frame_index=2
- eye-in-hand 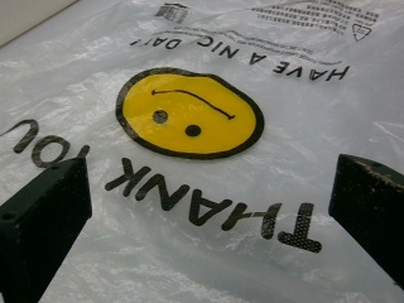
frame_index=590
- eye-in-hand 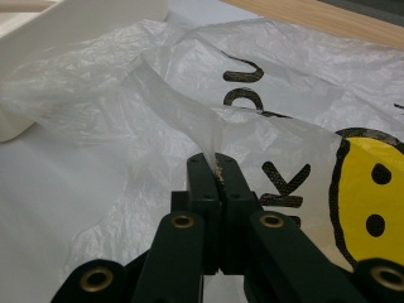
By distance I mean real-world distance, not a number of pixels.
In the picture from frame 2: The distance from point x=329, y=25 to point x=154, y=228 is 25.0 cm.
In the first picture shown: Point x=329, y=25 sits 27.1 cm from the camera.
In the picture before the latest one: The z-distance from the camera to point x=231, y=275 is 14.1 cm.
